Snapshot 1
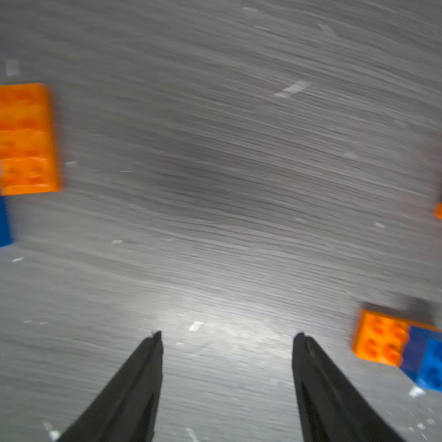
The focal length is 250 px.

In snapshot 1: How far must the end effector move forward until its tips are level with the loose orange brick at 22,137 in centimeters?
9.5 cm or so.
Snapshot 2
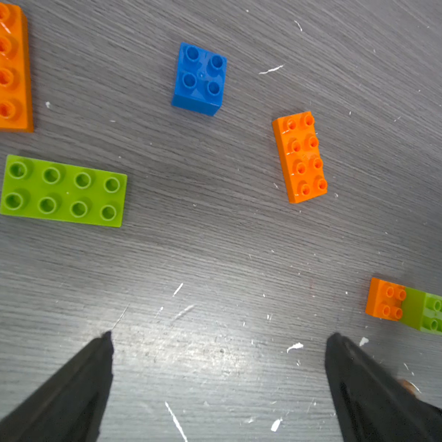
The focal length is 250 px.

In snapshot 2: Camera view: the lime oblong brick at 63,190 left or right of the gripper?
Left, as far as I can tell.
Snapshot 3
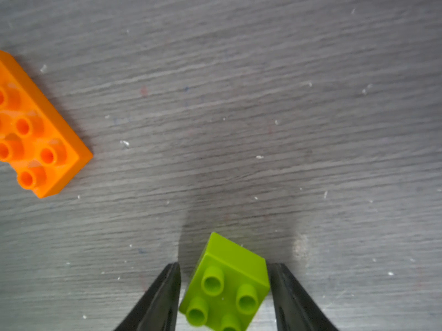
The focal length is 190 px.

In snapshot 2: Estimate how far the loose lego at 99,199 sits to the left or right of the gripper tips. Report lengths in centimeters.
It's 7.0 cm to the left.
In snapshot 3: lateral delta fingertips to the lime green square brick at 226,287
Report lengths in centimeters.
0.3 cm to the left, roughly.
